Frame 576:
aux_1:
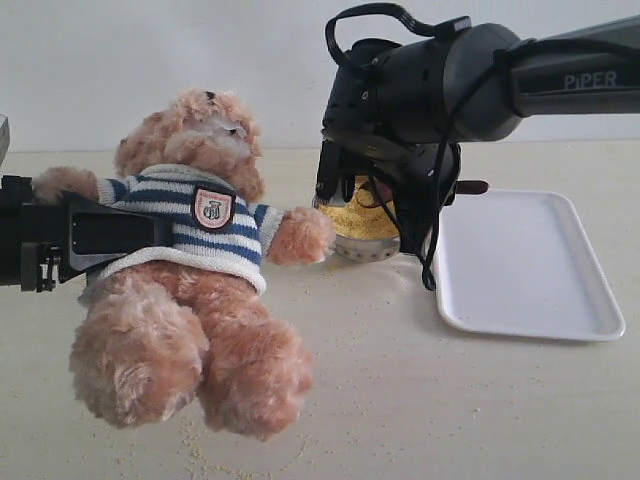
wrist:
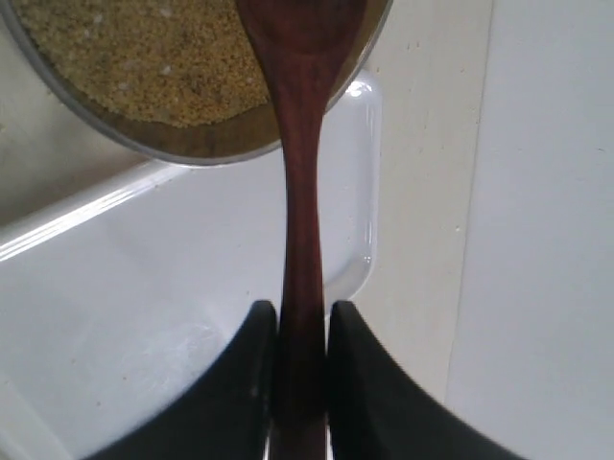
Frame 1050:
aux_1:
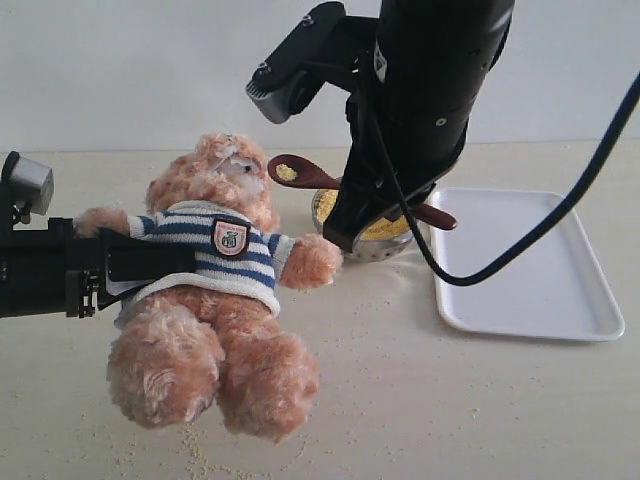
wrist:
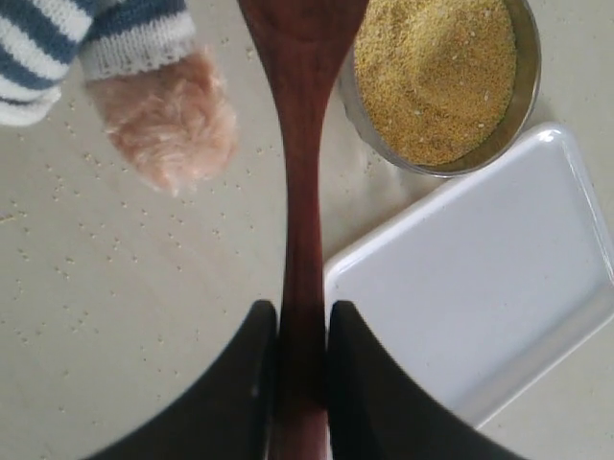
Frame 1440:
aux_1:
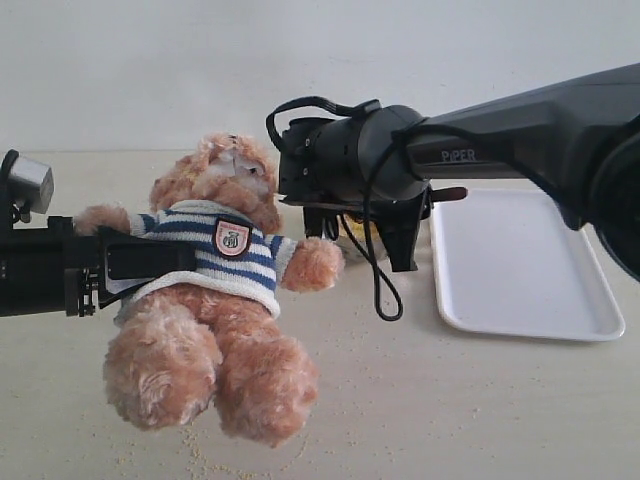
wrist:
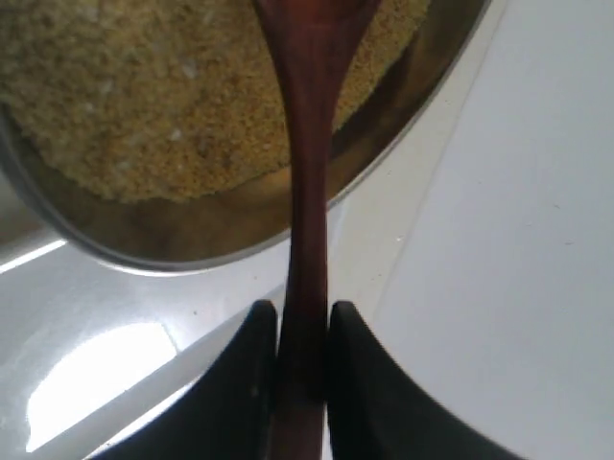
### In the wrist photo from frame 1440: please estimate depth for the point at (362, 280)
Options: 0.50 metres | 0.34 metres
0.50 metres

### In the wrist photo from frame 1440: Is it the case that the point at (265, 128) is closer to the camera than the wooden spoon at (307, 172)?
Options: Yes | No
No

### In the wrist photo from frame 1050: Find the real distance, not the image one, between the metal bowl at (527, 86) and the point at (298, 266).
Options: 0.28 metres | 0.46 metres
0.28 metres

